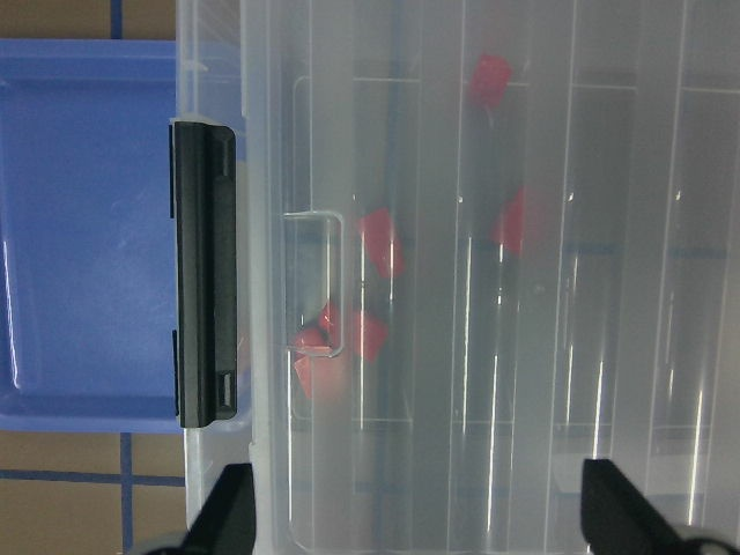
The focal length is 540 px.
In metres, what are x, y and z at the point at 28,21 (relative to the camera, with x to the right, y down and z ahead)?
(-0.289, -0.217, 0.447)

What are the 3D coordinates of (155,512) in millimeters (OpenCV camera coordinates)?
(-206, 221, 507)

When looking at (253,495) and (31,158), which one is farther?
(31,158)

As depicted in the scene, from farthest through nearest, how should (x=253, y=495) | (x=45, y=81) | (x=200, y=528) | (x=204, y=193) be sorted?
(x=45, y=81) > (x=204, y=193) > (x=253, y=495) > (x=200, y=528)

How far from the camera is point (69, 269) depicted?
47.4 centimetres

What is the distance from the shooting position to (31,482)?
50.2 centimetres

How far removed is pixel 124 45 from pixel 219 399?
30.2 cm

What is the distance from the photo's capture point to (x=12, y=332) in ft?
1.58

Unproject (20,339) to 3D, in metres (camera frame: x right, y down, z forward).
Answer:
(-0.318, 0.054, 0.483)

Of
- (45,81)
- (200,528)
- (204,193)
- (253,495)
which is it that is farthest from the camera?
(45,81)

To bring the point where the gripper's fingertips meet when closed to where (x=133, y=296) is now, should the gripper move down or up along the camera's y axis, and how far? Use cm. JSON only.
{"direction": "up", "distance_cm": 4.2}

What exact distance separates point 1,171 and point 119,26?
163mm

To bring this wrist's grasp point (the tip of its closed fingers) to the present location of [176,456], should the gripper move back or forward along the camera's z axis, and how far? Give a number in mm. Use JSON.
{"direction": "forward", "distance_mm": 338}

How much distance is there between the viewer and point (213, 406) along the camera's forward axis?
31.0cm

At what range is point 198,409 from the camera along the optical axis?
300 millimetres

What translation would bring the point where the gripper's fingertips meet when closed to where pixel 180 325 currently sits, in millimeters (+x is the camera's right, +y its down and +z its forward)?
(-120, -32, 140)

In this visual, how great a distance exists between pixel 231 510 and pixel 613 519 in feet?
0.29

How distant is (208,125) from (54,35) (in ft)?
0.86

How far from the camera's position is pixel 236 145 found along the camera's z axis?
335mm

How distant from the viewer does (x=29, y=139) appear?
46.0 cm

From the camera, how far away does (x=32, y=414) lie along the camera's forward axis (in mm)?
470

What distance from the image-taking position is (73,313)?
479 mm

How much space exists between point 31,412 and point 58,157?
0.23 meters

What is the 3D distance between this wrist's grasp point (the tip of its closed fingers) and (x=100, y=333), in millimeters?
412

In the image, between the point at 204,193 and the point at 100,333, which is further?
the point at 100,333

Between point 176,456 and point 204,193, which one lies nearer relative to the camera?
point 204,193

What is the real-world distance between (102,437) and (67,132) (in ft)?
0.90
